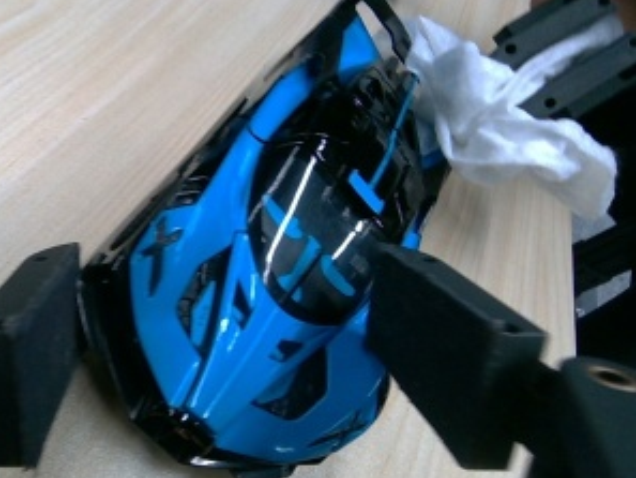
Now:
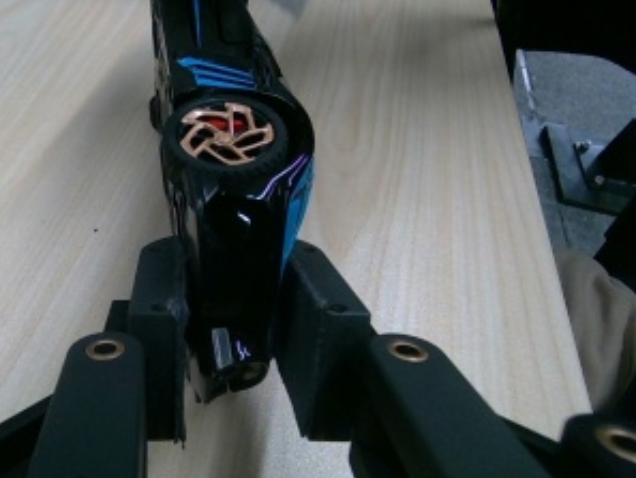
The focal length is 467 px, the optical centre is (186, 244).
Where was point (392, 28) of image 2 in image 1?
hidden
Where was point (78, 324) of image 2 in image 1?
hidden
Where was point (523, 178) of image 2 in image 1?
[564, 279]
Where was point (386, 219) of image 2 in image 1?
hidden
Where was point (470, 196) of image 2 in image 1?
[520, 279]
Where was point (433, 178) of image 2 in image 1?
[493, 252]
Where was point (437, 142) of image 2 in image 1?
[502, 218]
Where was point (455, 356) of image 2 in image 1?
hidden
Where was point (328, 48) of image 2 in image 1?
hidden
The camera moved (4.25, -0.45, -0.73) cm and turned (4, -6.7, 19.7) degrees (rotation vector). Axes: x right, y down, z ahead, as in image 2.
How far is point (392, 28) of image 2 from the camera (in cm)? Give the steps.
In image 1: hidden, so can't triangulate
Depth by eye ≈ 23.9 cm
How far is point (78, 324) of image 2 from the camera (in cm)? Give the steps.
In image 1: hidden, so can't triangulate
Depth by eye ≈ 13.0 cm
